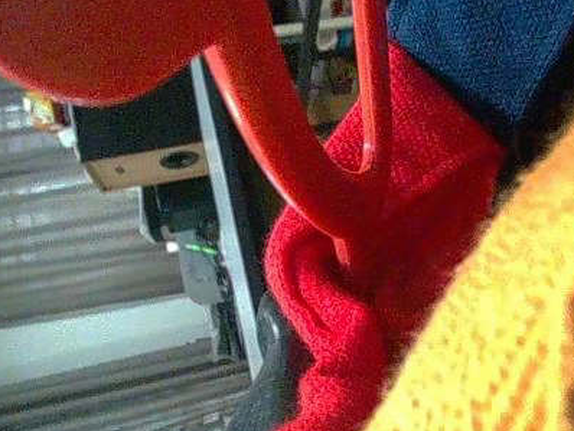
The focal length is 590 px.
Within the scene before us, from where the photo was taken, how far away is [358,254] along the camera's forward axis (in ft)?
0.240

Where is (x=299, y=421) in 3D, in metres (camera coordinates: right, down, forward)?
(0.002, 0.024, 0.067)

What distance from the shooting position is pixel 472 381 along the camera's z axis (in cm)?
5.7

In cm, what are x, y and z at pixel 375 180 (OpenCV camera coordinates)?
(1.1, -0.4, 7.2)

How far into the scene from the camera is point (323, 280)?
0.075m

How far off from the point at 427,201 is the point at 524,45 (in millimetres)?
28

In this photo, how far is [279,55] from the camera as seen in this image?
0.068 metres

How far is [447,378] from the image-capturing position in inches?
2.37

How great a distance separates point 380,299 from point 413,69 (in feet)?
0.115

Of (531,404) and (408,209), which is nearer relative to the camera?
(531,404)

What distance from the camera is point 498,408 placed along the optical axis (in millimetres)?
54

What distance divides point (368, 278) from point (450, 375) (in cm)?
1.8

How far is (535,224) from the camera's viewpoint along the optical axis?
66 mm

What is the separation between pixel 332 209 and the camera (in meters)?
0.068

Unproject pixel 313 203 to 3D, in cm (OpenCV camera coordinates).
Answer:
(0.3, -0.1, 6.7)

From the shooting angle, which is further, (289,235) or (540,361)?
(289,235)

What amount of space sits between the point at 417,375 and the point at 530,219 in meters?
0.023

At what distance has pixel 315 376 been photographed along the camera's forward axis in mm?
69

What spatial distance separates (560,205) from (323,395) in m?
0.035

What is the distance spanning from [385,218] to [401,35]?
30 mm
